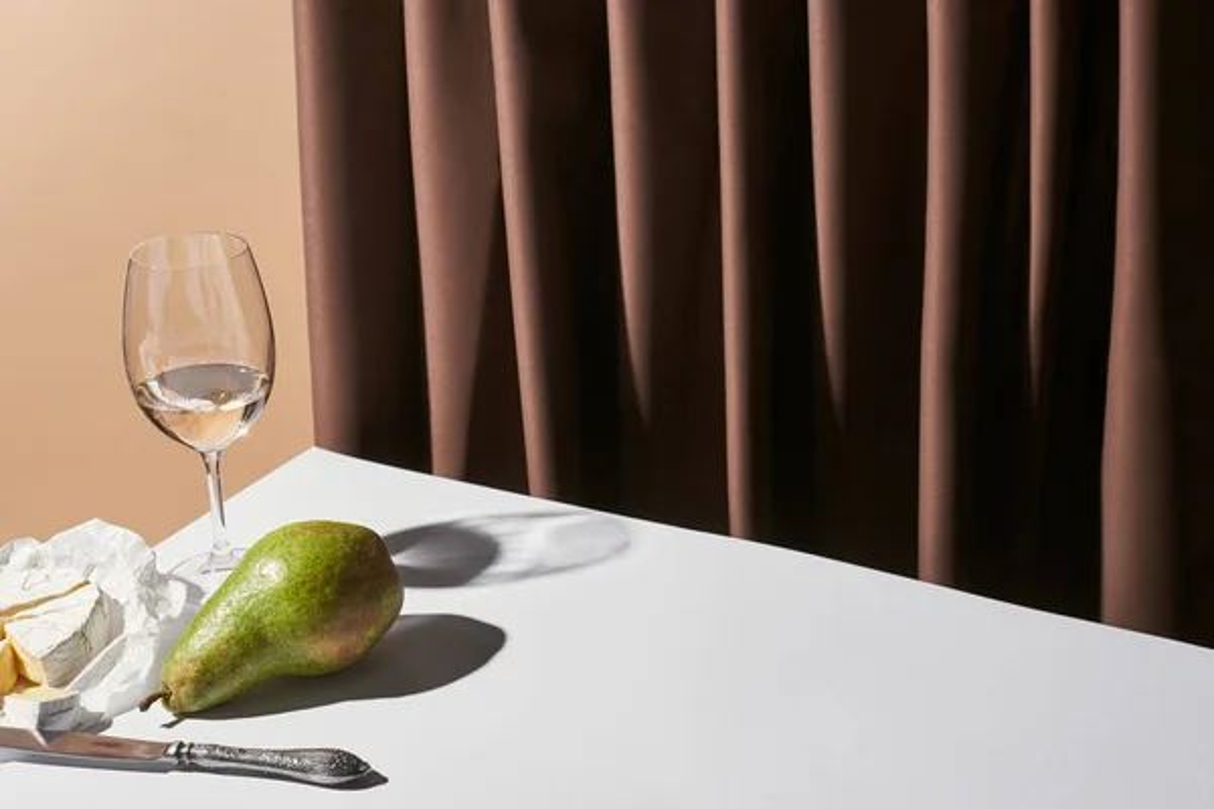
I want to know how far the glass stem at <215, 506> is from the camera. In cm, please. 127.0 cm
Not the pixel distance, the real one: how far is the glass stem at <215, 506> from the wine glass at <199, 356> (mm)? 84 mm
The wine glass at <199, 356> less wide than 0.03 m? nope
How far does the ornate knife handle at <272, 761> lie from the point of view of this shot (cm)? 109.2 cm
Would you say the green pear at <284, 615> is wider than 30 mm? yep
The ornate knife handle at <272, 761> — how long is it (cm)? 9.3 cm
